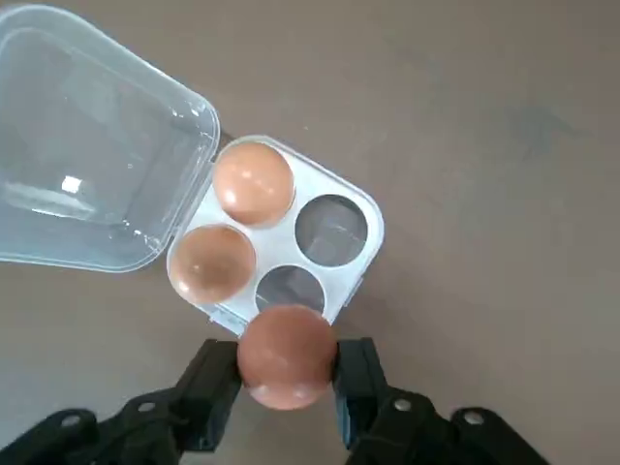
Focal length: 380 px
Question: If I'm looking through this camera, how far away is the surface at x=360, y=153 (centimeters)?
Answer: It's 23.4 centimeters away.

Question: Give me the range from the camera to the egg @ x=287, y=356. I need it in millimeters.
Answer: 120 millimeters from the camera.

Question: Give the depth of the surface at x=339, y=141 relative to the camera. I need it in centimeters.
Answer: Somewhere near 23.5 centimeters.

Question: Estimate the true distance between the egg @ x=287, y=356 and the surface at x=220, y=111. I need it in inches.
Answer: roughly 6.9 inches

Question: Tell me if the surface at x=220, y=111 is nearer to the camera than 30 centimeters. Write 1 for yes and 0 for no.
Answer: 1

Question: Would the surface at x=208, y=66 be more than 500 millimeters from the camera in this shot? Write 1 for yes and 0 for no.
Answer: 0

